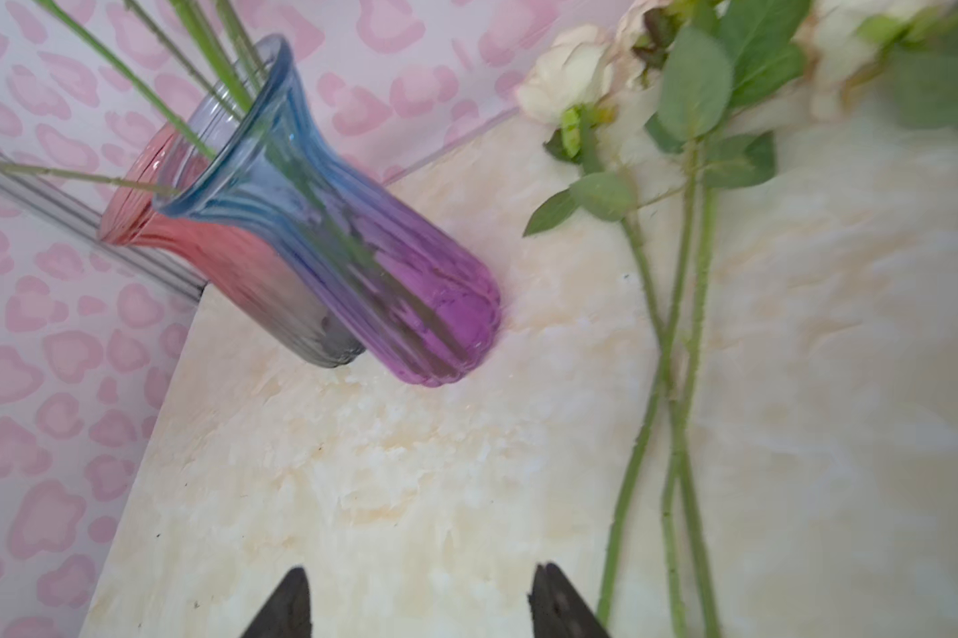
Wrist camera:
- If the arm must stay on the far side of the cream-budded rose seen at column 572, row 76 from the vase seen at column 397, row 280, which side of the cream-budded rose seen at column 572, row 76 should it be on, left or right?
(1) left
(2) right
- 2
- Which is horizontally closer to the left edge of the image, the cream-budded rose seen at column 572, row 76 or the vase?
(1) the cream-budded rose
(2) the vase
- 2
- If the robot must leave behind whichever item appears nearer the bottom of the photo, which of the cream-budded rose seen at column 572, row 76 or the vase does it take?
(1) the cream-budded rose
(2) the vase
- 1
